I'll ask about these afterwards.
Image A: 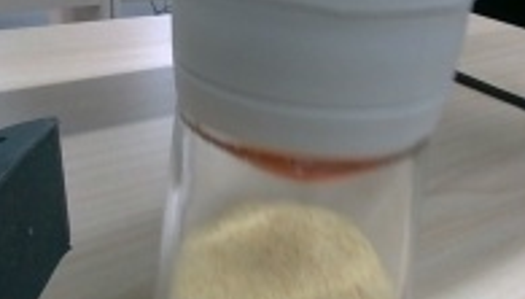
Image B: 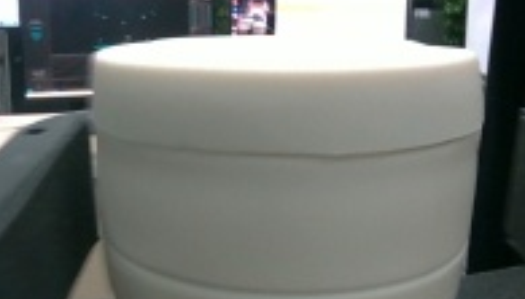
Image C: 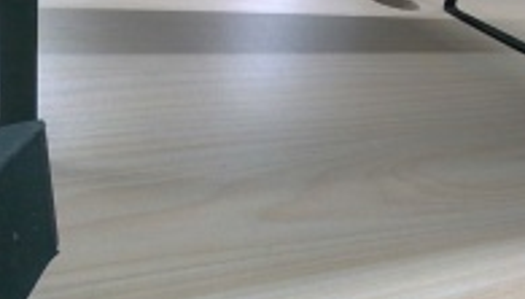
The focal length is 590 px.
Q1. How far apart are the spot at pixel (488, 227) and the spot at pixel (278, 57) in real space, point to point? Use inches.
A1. 7.9 inches or so.

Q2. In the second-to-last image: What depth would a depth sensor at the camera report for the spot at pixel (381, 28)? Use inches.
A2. That's 75.7 inches.

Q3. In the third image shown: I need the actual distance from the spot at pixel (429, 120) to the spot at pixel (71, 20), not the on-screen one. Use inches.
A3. Approximately 10.2 inches.

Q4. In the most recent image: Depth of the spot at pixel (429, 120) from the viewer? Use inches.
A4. The spot at pixel (429, 120) sits about 14.4 inches away.

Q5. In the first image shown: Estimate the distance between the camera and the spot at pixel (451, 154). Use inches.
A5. Roughly 14.4 inches.

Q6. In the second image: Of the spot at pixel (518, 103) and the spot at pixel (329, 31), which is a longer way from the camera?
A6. I'd go with the spot at pixel (329, 31).

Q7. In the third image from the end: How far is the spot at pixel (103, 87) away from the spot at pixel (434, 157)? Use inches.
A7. About 9.0 inches, straight-line.

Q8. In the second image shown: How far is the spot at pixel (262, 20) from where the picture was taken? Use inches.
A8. It's about 74.2 inches away.

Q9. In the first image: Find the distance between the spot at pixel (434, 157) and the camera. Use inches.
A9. I'd say 14.3 inches.

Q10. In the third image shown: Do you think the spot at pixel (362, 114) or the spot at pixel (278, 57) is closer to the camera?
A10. The spot at pixel (362, 114), it seems.

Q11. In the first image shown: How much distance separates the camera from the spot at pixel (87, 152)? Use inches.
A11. Roughly 13.0 inches from the viewpoint.

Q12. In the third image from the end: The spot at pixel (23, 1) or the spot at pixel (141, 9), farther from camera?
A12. The spot at pixel (141, 9) is the more distant one.

